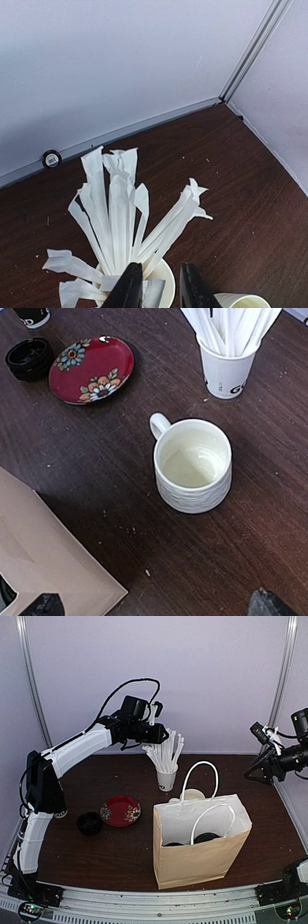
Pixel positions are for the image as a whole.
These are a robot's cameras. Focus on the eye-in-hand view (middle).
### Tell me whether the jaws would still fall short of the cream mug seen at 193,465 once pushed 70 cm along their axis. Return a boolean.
False

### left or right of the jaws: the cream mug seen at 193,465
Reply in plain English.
Right for the cream mug seen at 193,465.

